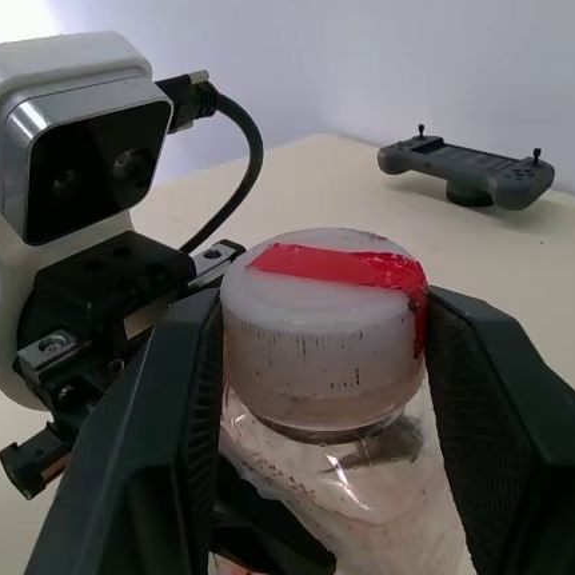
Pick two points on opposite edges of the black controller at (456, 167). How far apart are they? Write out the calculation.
Physical size ≈ 19.6 cm
Endpoints: (379, 152), (548, 186)
Apparent size = sqrt((548 - 379)^2 + (186 - 152)^2) = 172 px
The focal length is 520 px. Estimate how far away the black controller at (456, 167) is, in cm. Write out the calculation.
Distance from the camera = focal length * physical size / apparent size = 520 * 19.6 / 172 = 59.3 cm
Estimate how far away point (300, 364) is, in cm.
8.5
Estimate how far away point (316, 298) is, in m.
0.090
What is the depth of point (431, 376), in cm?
9.0
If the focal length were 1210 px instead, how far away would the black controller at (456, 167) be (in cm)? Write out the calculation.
Distance from the camera = focal length * physical size / apparent size = 1210 * 19.6 / 172 = 137.9 cm
